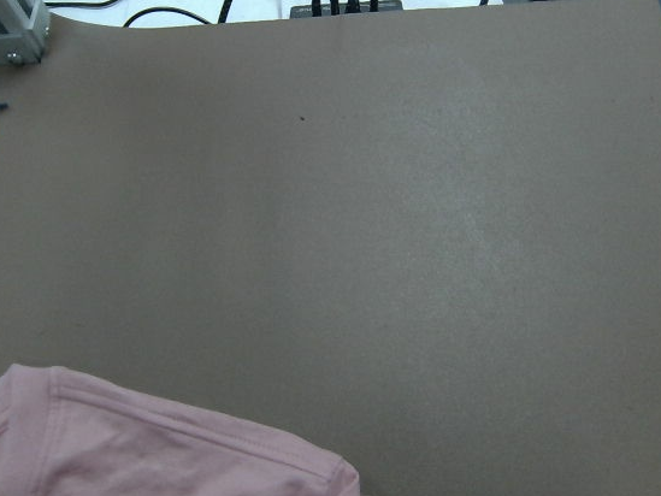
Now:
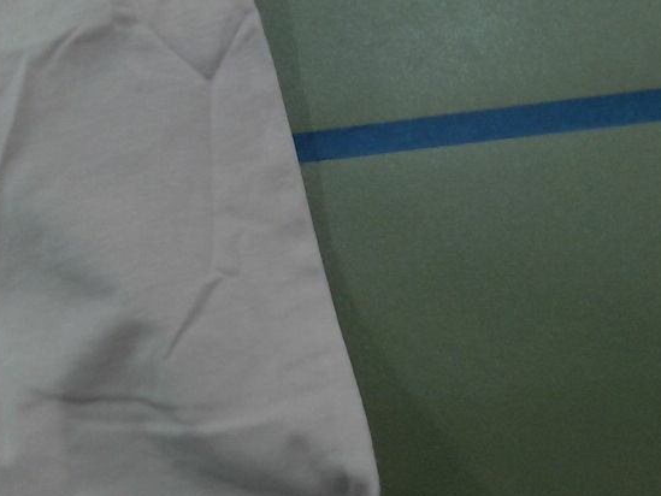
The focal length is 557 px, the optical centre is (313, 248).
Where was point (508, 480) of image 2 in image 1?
out of view
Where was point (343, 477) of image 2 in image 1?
out of view
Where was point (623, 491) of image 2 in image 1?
out of view
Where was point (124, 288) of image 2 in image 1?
out of view
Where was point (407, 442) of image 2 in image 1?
out of view
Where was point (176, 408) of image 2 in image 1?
out of view
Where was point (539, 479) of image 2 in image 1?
out of view
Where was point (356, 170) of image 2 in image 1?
out of view
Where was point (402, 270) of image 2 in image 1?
out of view
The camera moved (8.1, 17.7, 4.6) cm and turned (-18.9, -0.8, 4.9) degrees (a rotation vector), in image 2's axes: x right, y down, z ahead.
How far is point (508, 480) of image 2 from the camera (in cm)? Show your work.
Match in image 1: out of view, so can't triangulate
Estimated depth ≈ 15.6 cm
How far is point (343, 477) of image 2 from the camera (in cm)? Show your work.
Match in image 1: out of view, so can't triangulate
Estimated depth ≈ 15.6 cm
